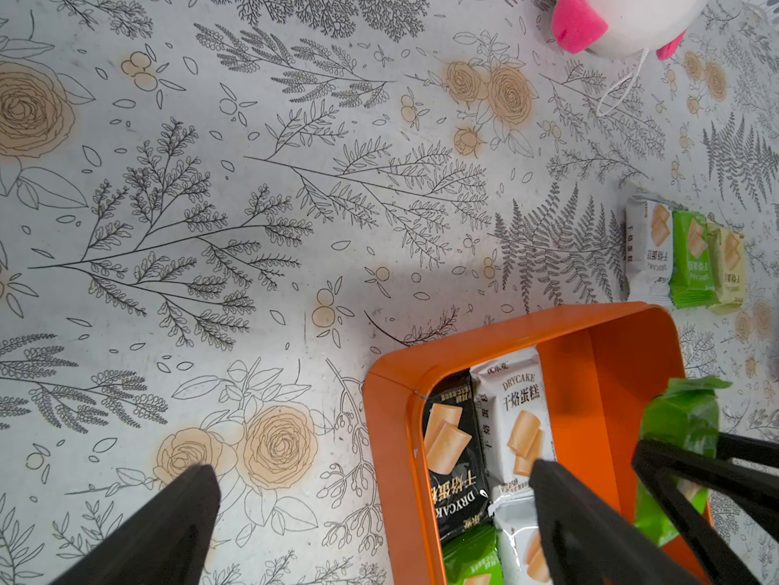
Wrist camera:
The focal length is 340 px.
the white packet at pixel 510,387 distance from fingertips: 120 millimeters
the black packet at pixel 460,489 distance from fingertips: 100 millimeters
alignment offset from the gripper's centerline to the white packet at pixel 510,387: right: 78 millimeters / down: 43 millimeters
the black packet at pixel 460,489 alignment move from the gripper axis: right: 46 millimeters / down: 75 millimeters
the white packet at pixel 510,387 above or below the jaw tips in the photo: above
